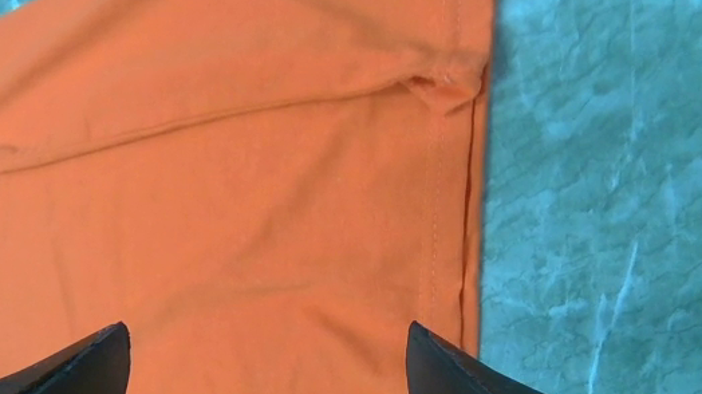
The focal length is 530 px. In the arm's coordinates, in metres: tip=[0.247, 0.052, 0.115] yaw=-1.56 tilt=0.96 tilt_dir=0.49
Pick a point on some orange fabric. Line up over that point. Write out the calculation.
Orange fabric: pixel (215, 150)
Spot straight below the gripper: (400, 301)
Offset right in the image: about -0.104 m
Offset up in the image: about 0.075 m
Image right, in the arm's axes = (cos(yaw), sin(yaw)) = (cos(-1.56), sin(-1.56)) = (0.011, -1.000)
Image up, in the arm's axes = (-sin(yaw), cos(yaw)) = (1.000, 0.011)
Move = offset right * image right + offset up * image up = -0.104 * (0.011, -1.000) + 0.075 * (1.000, 0.011) = (0.074, 0.105) m
Goal = tip + move = (0.247, 0.052) + (0.074, 0.105) = (0.321, 0.157) m
Length of the move = sqrt(0.074^2 + 0.105^2) = 0.128 m
Already lined up (within 0.02 m)? 0.128 >= 0.02, so no
